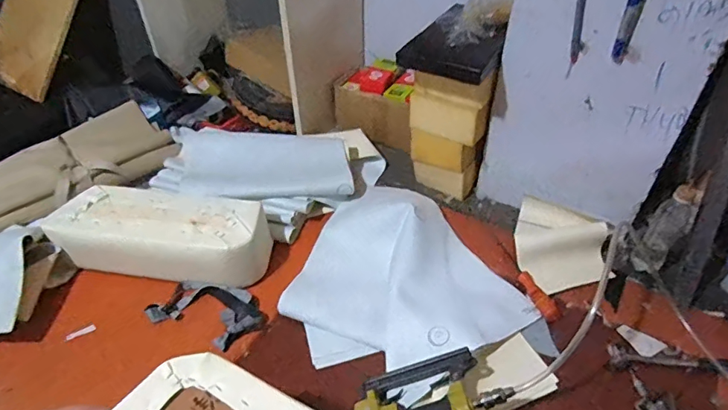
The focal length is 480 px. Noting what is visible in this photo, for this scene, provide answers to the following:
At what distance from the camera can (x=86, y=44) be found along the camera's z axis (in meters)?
1.23

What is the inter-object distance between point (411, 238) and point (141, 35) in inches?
37.06

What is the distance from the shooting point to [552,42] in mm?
806

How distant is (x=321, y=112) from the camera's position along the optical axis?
1206mm

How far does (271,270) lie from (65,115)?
0.74 metres

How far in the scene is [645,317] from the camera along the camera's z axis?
0.83 meters

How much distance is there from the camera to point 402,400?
0.72 metres

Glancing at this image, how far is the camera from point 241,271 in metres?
0.86

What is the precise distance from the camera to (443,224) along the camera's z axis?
974mm

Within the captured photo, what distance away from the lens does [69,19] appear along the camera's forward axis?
1.18 m

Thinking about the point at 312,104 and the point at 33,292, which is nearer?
the point at 33,292

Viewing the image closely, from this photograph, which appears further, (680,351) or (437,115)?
(437,115)

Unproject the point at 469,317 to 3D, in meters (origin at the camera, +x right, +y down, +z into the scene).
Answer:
(0.179, 0.192, 0.809)

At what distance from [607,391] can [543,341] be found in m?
0.12

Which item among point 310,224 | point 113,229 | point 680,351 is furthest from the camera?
point 310,224

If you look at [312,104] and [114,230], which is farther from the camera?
[312,104]

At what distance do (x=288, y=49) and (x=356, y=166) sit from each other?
302mm

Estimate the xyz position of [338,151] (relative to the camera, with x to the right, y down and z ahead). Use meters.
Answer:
(-0.058, -0.119, 1.067)

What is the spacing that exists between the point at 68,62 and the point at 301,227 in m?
0.77

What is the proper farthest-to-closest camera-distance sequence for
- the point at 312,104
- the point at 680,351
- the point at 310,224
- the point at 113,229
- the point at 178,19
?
the point at 178,19 > the point at 312,104 > the point at 310,224 > the point at 113,229 > the point at 680,351

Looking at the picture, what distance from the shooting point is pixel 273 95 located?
1204 mm

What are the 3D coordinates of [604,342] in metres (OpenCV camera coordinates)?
(0.402, 0.229, 0.795)

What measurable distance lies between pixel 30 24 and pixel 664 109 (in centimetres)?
139.5
